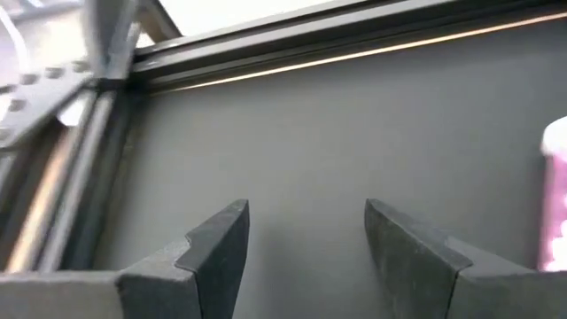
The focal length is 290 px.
How do I reposition the tool tip sideways and up or down so it's aimed at the white cap at pixel <554, 142>? No need to be exact. right 8 cm, up 3 cm
Which way, and how far, should the hand shift sideways to be centered on the pink bottle at pixel <552, 262>? No need to be exact. right 7 cm
Compute the depth of the pink bottle at pixel <552, 262> in camera coordinates. No need to be exact. 9 cm
